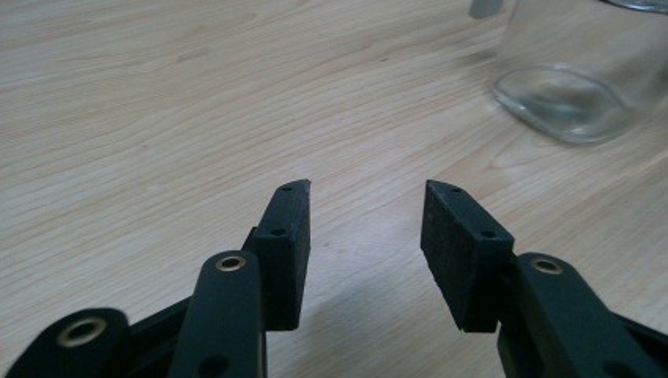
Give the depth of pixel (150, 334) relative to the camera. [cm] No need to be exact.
I'd say 6 centimetres.
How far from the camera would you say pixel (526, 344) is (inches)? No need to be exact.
Approximately 3 inches.
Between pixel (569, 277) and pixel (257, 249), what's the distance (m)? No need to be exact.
Estimated: 0.06 metres.
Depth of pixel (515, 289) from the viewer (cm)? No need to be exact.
7 centimetres, roughly.
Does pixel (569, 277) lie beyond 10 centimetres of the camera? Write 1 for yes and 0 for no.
0
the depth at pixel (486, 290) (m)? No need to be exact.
About 0.08 metres from the camera.
